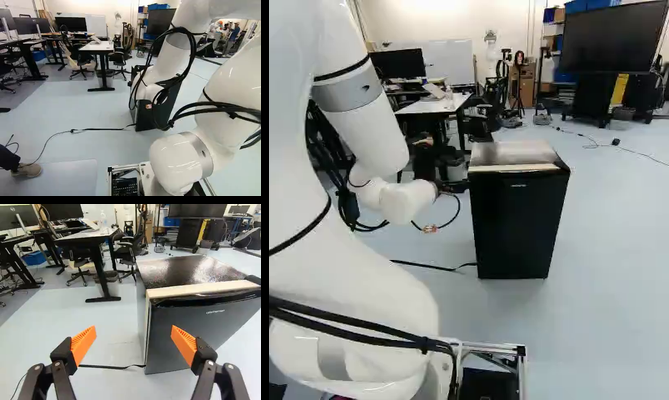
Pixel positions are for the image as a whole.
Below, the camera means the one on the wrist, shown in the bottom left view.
### Let me know whether the cream-edged dark door located at [175, 322] is farther from the camera than 220 mm. Reply YES or NO.
YES

### What's the depth to the spot at pixel [137, 389]? Measure in millimeters.
approximately 746 mm

### How far into the scene is the spot at pixel [195, 226], counting from the camera? Measure in millimeters.
approximately 3014 mm

### How far into the scene is the spot at pixel [179, 238], counting from the camera? Measure in millimeters.
approximately 3451 mm

### If you stretched a string from the spot at pixel [195, 226] straight to the cream-edged dark door located at [175, 322], how long would it be? Measure in millimeters.
approximately 4102 mm

### Could you figure out which of the spot at pixel [242, 229] and the spot at pixel [157, 298] is farther away?
the spot at pixel [242, 229]

